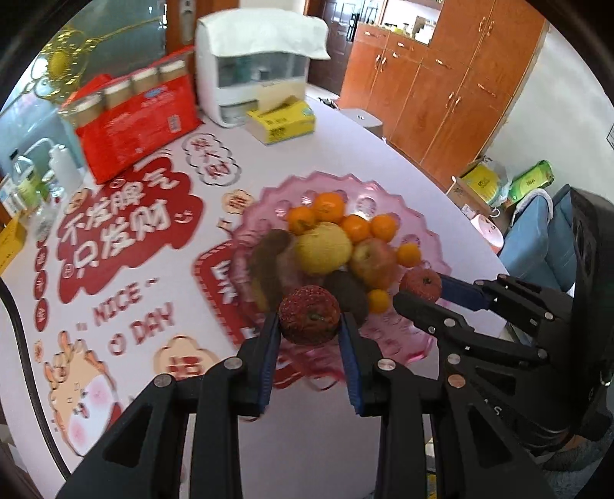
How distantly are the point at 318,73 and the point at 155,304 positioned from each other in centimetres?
331.5

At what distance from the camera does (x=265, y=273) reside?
23.1 cm

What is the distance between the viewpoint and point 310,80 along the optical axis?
2550 millimetres

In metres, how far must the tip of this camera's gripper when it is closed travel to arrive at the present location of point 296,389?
0.160

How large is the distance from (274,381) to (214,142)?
0.480 metres

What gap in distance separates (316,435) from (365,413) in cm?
21.4

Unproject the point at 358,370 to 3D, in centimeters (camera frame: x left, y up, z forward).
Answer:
(-1.9, -3.9, 7.5)

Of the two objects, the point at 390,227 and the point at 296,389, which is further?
the point at 390,227

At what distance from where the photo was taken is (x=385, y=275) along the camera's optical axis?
0.900ft

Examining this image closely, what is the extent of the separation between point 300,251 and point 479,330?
322 mm

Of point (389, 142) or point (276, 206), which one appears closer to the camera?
point (276, 206)

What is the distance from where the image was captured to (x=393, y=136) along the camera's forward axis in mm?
1715

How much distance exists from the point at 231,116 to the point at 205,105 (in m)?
0.087

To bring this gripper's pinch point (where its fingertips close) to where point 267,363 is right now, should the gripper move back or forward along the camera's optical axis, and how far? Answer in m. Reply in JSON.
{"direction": "back", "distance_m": 0.048}

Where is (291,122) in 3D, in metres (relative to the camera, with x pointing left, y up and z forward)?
(0.030, 0.293, 0.440)

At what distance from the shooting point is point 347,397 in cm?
24.3

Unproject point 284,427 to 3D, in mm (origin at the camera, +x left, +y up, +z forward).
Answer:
(24, -188, 217)

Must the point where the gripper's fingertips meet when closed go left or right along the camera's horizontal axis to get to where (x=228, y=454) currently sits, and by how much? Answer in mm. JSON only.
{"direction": "left", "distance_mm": 18}

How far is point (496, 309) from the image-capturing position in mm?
127

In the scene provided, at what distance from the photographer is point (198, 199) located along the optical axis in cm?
36.0

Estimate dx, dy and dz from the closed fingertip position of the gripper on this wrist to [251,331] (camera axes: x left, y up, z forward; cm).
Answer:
(6.5, -5.1, 14.0)

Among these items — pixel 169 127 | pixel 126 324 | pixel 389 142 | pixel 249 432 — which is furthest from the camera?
pixel 389 142

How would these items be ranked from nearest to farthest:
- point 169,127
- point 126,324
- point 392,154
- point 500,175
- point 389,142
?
1. point 126,324
2. point 169,127
3. point 392,154
4. point 500,175
5. point 389,142

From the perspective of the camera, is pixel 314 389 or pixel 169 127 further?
pixel 169 127

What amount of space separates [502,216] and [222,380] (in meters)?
1.832

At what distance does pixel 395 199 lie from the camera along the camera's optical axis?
32.5cm

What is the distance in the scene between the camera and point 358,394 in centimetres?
6.7
